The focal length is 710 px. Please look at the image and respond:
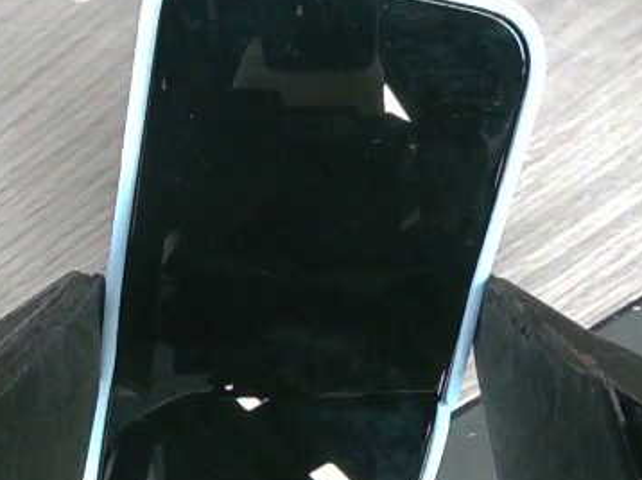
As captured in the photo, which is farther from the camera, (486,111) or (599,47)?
(599,47)

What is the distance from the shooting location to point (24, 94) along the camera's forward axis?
21.3 centimetres

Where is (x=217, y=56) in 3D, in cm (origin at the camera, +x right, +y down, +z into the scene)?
(-1.9, -3.3, 12.6)

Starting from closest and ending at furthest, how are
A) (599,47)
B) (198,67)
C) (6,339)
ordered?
(6,339) < (198,67) < (599,47)

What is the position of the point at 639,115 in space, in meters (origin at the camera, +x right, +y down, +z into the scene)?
(0.096, -0.038, 0.211)

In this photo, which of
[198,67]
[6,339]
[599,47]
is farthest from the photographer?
[599,47]

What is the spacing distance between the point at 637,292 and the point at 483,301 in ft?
0.328

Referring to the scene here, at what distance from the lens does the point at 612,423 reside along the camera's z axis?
0.291 ft

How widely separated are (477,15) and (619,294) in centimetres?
13.0

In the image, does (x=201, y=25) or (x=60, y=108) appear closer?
(x=201, y=25)

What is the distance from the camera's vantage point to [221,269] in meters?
0.138

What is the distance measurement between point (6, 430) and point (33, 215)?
0.449ft

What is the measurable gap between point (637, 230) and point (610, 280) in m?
0.018

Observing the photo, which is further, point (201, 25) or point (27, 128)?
point (27, 128)

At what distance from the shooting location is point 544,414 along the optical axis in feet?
0.371

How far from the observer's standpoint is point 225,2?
123 mm

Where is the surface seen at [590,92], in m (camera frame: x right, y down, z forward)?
(0.081, -0.044, 0.210)

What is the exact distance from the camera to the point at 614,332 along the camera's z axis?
0.225 meters

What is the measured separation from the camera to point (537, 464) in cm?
11.6

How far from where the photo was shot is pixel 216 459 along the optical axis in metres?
0.149

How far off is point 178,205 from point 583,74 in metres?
0.136

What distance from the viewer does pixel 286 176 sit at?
13.3cm

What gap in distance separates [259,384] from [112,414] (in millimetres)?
31
